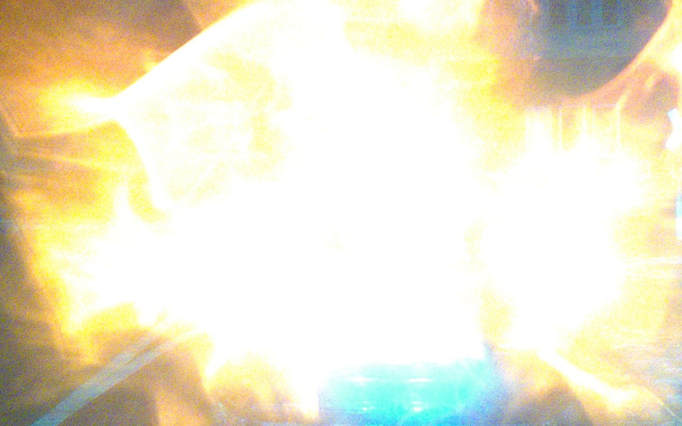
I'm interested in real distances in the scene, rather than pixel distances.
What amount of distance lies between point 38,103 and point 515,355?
48564mm

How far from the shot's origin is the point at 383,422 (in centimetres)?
795

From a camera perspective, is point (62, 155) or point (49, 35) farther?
point (49, 35)

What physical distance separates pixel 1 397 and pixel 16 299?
44319 mm

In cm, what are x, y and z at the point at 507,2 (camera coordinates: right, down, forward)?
(492, -620, 5311)

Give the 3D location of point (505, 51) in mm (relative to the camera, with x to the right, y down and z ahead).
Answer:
(4868, -4756, 53268)

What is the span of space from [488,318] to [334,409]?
80cm

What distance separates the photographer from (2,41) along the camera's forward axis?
71004 mm

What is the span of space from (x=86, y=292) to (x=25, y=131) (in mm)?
5259

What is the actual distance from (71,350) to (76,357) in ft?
0.96

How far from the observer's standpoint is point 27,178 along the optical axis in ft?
182

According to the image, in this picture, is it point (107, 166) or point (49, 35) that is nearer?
point (107, 166)

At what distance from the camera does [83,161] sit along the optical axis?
5487 centimetres

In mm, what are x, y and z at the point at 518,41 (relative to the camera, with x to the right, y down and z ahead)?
(5254, -5044, 53177)

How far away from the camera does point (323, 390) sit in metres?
7.98

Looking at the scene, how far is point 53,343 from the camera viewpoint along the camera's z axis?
582 inches

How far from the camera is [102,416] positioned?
1050cm

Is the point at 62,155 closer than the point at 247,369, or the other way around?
the point at 247,369

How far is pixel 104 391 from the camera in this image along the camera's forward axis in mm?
11708

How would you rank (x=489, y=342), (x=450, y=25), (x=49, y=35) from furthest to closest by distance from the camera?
(x=49, y=35), (x=450, y=25), (x=489, y=342)

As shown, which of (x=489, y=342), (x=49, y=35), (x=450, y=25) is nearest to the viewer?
(x=489, y=342)

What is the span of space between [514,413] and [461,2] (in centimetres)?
4625

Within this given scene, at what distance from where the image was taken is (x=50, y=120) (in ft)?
182
